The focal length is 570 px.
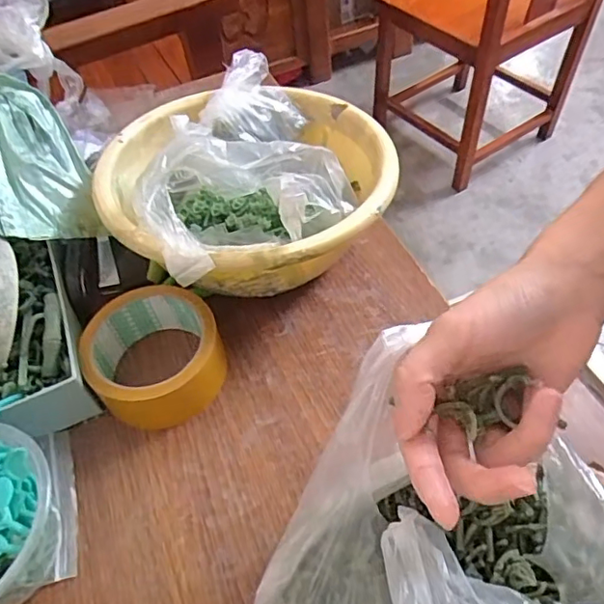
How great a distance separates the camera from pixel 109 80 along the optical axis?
1141mm

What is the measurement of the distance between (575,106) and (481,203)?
21.60 inches

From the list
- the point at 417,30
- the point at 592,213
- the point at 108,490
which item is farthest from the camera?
the point at 417,30

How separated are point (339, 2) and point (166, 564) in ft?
6.441

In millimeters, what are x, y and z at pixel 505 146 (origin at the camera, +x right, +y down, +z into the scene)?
(569, -436, 1583)

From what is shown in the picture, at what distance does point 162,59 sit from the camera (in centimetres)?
114.2

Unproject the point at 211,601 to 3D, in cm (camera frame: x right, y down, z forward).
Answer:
(-5.2, 17.2, 32.5)

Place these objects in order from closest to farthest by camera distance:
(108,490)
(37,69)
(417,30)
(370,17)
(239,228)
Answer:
(108,490), (239,228), (37,69), (417,30), (370,17)

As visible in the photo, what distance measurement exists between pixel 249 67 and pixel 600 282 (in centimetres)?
36.5

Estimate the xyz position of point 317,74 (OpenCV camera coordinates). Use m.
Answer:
(0.057, -0.810, 2.015)

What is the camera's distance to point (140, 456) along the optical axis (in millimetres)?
383

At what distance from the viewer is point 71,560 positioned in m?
0.348

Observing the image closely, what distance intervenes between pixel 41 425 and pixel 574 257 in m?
0.344

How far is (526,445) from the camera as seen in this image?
0.240m

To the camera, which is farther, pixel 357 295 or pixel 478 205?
pixel 478 205

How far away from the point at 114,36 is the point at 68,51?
0.075 meters

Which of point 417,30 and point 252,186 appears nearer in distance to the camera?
point 252,186

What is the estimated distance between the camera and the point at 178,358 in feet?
1.425

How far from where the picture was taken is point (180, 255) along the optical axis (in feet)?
1.178

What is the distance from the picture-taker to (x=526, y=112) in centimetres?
178.2

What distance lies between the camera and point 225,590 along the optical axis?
32.9 centimetres

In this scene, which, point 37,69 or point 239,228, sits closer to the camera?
point 239,228

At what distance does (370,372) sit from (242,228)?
0.588 ft
